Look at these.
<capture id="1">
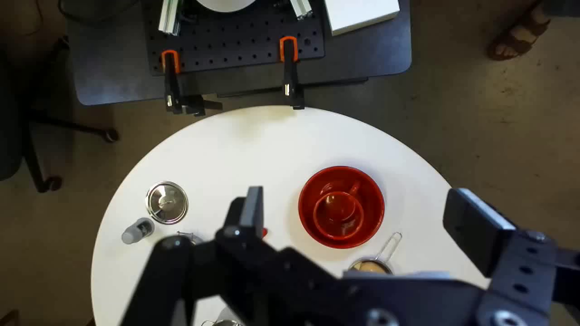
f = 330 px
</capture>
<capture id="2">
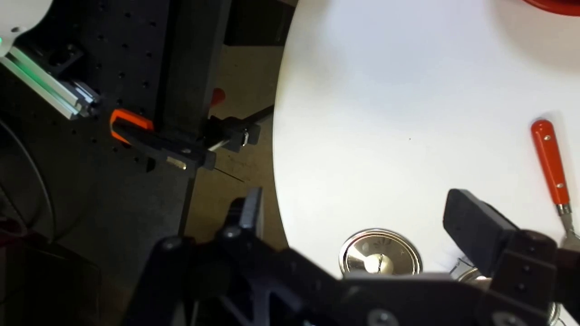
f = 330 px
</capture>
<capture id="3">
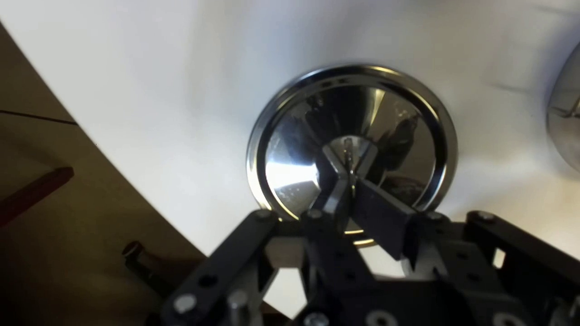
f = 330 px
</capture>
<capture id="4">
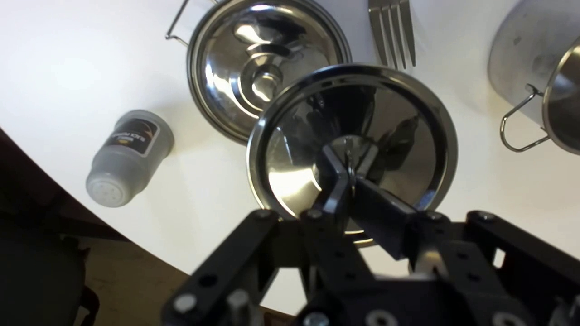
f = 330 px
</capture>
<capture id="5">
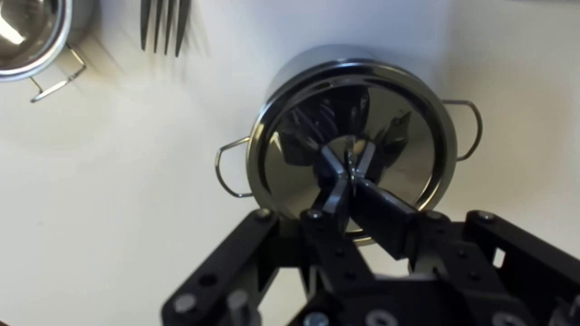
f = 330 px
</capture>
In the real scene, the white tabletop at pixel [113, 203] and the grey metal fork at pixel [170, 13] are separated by 14.2cm, point to point.
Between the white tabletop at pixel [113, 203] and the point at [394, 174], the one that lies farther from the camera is the white tabletop at pixel [113, 203].
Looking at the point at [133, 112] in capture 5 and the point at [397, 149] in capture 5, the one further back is the point at [133, 112] in capture 5.
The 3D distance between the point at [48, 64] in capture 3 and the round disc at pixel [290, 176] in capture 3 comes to 12.1cm.
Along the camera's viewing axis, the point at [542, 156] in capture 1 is 132.5cm out.
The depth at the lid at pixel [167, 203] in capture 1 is 74.8cm.
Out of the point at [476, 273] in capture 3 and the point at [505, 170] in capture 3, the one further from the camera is the point at [505, 170] in capture 3.
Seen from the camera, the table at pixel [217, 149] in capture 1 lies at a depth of 71.4cm.
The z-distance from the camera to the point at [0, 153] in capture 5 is 22.6cm.
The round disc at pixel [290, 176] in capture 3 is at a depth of 16.8cm.
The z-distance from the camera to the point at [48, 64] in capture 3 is 14.9cm.
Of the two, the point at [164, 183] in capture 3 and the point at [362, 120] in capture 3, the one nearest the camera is the point at [362, 120] in capture 3.
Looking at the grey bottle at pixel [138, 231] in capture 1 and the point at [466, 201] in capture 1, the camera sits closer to the point at [466, 201] in capture 1.
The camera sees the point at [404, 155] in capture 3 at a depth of 16.0cm.
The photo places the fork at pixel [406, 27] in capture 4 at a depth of 21.2cm.
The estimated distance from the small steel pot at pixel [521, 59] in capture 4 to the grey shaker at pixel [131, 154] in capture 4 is 25.7cm.
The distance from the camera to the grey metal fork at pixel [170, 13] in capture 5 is 18.1cm.
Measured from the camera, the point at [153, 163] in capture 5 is 22.8cm away.
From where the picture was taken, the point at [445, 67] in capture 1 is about 133.3cm away.
